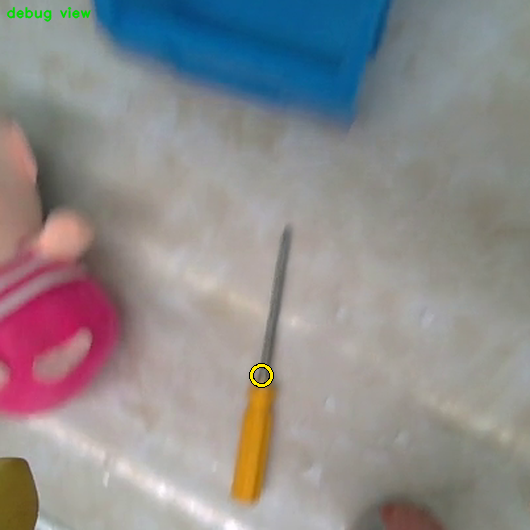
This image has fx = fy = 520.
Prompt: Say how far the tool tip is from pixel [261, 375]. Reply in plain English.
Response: About 8.8 in.

